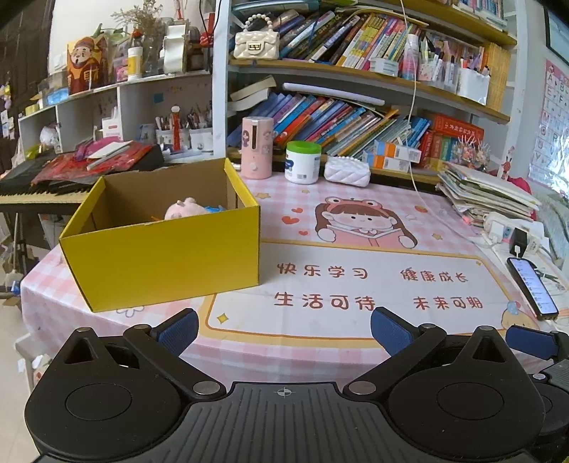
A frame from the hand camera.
Tell me the distance between pixel x=314, y=215 and pixel x=238, y=386. (Unit: meters)
Answer: 0.49 meters.
Tell me the distance between pixel x=342, y=243 and pixel x=128, y=113. (Unit: meters)
Answer: 0.89 meters.
Tell me the distance between pixel x=113, y=228 and pixel x=302, y=255. (Unit: meters)
Answer: 0.28 meters.
